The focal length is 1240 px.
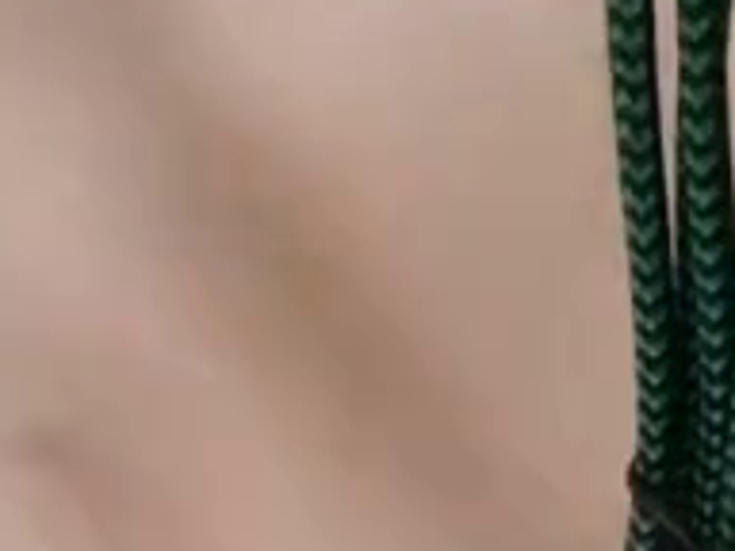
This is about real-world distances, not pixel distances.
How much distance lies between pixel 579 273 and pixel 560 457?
2.4 centimetres

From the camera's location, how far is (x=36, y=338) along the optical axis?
15.9cm

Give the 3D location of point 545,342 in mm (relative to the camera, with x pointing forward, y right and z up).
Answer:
(153, 22, -8)

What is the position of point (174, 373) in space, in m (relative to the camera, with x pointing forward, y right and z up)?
(0.157, -0.023, -0.012)

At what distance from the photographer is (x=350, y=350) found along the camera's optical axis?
0.506 feet

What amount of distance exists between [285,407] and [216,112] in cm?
3.6

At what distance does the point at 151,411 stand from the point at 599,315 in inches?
2.21

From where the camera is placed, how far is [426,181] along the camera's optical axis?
0.496 feet

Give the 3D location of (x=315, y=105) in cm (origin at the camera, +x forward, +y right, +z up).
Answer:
(15.1, -0.5, 1.9)

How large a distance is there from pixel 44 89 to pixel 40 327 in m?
0.028

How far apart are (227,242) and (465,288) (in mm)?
28

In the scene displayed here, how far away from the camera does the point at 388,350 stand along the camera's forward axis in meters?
0.154

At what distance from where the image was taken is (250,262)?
15.4cm

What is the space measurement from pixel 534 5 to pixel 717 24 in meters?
0.063

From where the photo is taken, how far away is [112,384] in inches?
6.23

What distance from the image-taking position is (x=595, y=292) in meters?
0.152

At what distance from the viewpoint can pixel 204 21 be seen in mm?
151

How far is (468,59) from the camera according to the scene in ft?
0.489

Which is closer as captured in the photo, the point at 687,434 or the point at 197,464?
the point at 687,434

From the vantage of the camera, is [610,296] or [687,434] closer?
[687,434]
